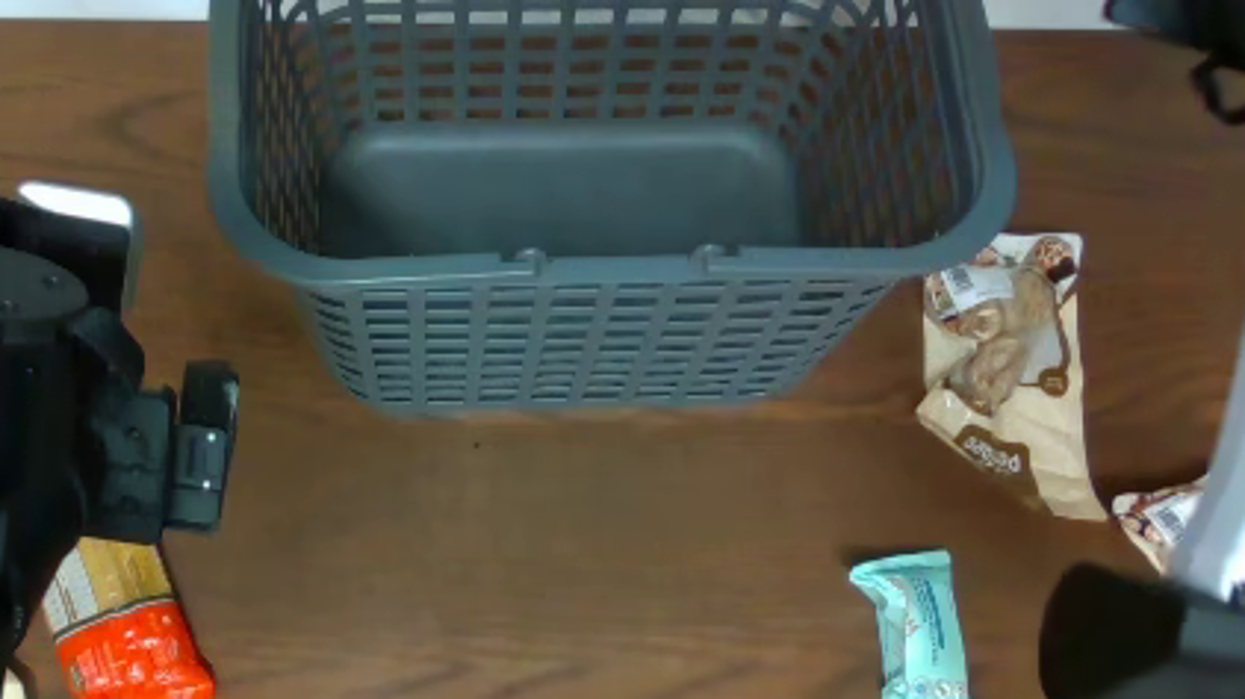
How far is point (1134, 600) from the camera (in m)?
0.509
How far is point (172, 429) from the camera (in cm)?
50.0
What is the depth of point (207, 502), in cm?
53.8
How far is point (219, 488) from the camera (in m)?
0.535
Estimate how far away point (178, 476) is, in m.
0.533
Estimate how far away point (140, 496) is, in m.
0.514
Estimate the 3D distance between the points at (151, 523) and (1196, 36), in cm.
52.4
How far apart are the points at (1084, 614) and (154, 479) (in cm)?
37.8
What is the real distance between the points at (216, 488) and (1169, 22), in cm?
48.8
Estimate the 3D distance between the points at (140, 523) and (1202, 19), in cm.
50.8
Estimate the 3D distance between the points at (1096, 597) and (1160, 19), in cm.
28.5
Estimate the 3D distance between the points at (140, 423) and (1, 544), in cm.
10.9
